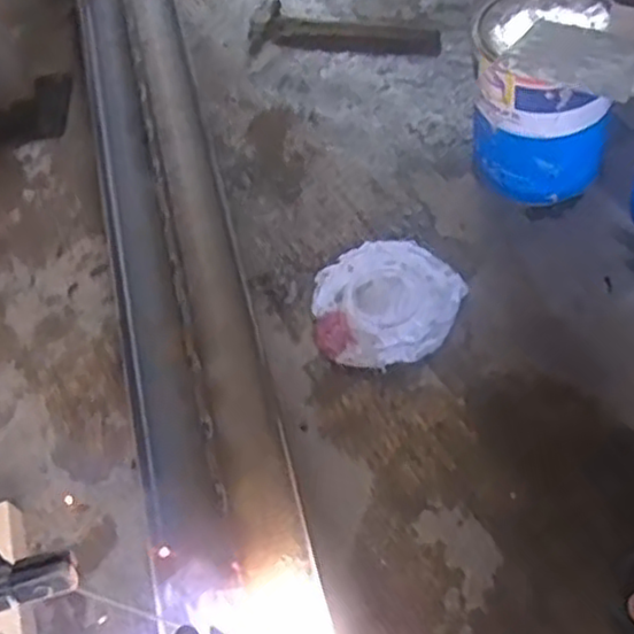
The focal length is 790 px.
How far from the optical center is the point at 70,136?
1142 millimetres

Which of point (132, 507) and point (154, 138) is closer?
point (132, 507)

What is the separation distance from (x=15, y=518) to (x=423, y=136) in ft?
2.23

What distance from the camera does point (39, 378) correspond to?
95.9cm

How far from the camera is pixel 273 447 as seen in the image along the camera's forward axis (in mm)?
843

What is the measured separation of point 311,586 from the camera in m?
0.74

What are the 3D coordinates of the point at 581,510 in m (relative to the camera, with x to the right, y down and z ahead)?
(0.263, 0.192, 0.777)

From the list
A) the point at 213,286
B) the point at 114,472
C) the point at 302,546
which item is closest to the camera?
the point at 302,546

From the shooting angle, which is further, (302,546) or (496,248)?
(496,248)

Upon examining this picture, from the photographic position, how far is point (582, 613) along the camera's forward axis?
725mm

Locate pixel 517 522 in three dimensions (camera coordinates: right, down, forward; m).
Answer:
(0.200, 0.204, 0.784)

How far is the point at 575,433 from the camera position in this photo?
0.82m

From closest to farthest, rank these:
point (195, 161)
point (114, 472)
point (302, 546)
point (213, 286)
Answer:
point (302, 546)
point (114, 472)
point (213, 286)
point (195, 161)

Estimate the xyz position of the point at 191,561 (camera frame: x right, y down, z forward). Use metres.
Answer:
(-0.118, 0.230, 0.759)

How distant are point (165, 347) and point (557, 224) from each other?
1.597 ft

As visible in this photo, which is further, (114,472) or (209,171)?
(209,171)

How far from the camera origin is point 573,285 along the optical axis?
2.951 feet

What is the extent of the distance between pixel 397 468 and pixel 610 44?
1.637 feet

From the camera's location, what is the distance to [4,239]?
1.07m

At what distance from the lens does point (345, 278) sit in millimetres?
933

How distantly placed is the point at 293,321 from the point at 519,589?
39.1 centimetres

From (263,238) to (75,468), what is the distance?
35.8cm

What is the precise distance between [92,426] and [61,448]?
0.04 metres
